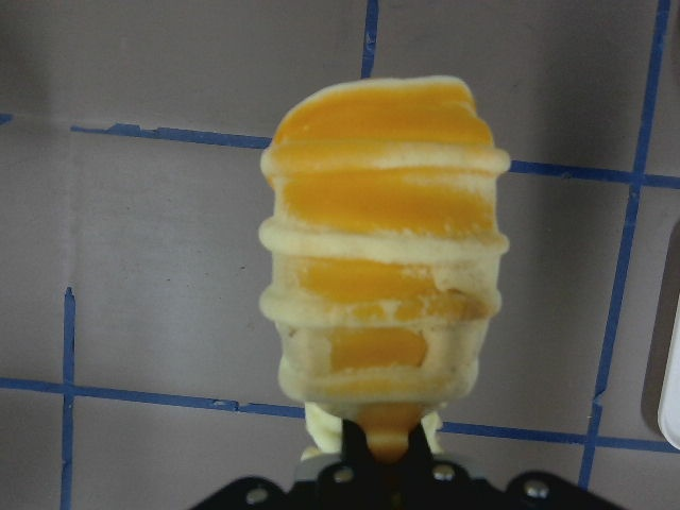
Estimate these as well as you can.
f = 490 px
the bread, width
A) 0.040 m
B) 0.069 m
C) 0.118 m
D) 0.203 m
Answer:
B
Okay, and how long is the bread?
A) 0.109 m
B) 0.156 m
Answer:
A
